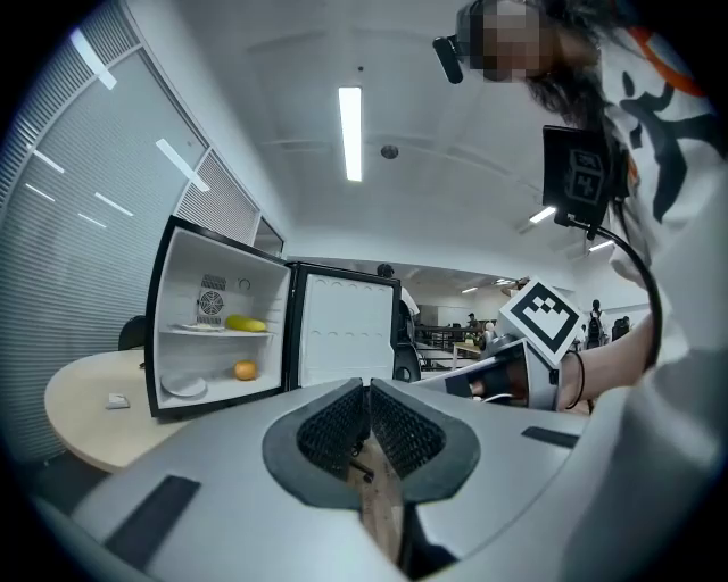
- the fridge seen at (x=222, y=331) z distance from camera: 41.2 cm.
- depth to pixel (x=473, y=391): 12.6 cm.
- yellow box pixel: Yellow box not found.
